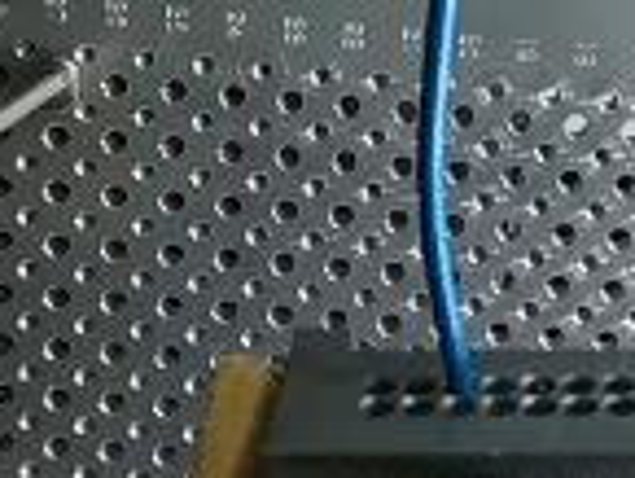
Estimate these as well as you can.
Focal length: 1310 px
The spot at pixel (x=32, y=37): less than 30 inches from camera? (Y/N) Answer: Y.
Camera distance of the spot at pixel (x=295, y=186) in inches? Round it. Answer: 18
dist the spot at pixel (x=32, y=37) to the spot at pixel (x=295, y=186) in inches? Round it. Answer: 4
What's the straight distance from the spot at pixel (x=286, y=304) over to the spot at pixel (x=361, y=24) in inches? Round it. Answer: 4
